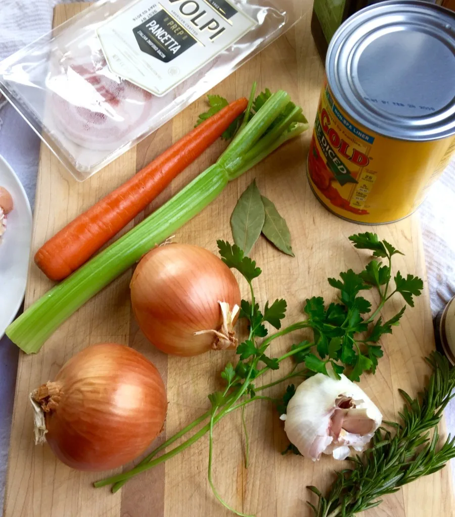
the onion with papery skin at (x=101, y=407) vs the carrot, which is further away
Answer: the carrot
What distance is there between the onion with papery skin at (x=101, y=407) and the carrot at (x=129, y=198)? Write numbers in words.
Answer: sixteen centimetres
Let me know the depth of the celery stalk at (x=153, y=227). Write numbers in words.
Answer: fifty-six centimetres
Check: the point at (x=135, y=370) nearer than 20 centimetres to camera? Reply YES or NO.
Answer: NO
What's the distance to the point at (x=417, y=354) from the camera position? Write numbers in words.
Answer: fifty-four centimetres
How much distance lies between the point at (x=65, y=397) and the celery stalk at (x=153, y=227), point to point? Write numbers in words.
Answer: fourteen centimetres
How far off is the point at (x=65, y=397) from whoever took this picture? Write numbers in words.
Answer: forty-eight centimetres
